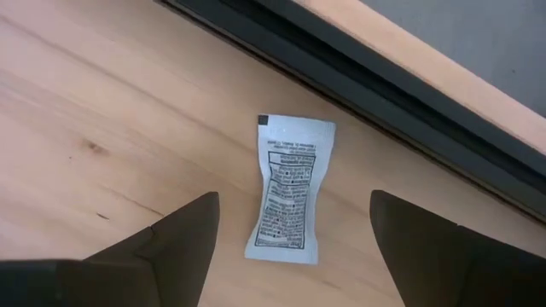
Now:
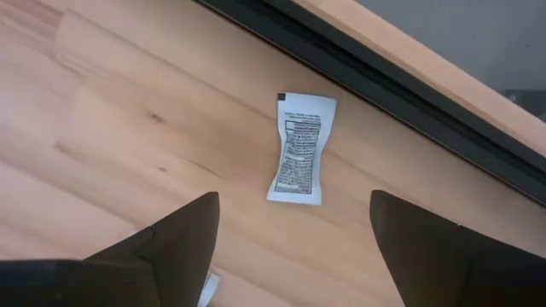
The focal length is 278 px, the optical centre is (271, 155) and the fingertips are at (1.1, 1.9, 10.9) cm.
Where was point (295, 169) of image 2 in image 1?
[283, 217]
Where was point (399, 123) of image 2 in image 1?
[418, 153]
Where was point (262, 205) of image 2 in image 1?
[239, 265]
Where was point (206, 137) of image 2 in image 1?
[162, 173]
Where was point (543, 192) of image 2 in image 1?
out of view
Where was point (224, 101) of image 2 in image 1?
[190, 127]
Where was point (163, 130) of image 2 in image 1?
[104, 163]
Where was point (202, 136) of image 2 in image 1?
[157, 171]
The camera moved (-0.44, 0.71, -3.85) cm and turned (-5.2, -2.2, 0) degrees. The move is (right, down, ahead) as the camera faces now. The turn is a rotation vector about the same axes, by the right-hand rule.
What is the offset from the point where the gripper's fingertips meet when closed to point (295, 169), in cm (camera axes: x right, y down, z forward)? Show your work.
Match in image 1: (283, 217)
Lens distortion: small
Corrected for the turn = (283, 217) rotated by (5.2, 2.2, 0) degrees = (293, 191)
Shift in y = 191 - 169 = 22 px
Pixels from centre = 191 - 155 = 36 px
Depth = (focal length × move down - pixels from centre × move ahead) / shift = (278 × 0.71 - 36 × (-3.85)) / 22 = (197.38 - (-138.6)) / 22 = 335.98 / 22 = 15.3 cm
Right of the camera = (x - centre x) × depth / focal length = (295 - 271) × 15.3 / 278 = 1.3 cm
Down from the camera = (y - centre y) × depth / focal length = (169 - 155) × 15.3 / 278 = 0.8 cm
From the fingertips = (right, down, depth) - fingertips = (1.3, 0.8, 15.3) - (1.1, 1.9, 10.9) = (0.2, -1.1, 4.4) cm
Between the fingers? no
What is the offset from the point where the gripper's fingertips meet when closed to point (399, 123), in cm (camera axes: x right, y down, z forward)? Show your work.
Match in image 1: (418, 153)
Lens distortion: small
Corrected for the turn = (418, 153) rotated by (5.2, 2.2, 0) degrees = (433, 127)
Shift in x = 433 - 399 = 34 px
Pixels from centre = 433 - 271 = 162 px
Depth = (focal length × move right - pixels from centre × move ahead) / shift = (278 × (-0.44) - 162 × (-3.85)) / 34 = (-122.32 - (-623.7)) / 34 = 501.38 / 34 = 14.7 cm
Right of the camera = (x - centre x) × depth / focal length = (399 - 271) × 14.7 / 278 = 6.8 cm
Down from the camera = (y - centre y) × depth / focal length = (123 - 155) × 14.7 / 278 = -1.7 cm
From the fingertips = (right, down, depth) - fingertips = (6.8, -1.7, 14.7) - (1.1, 1.9, 10.9) = (5.7, -3.6, 3.8) cm
Between the fingers? no
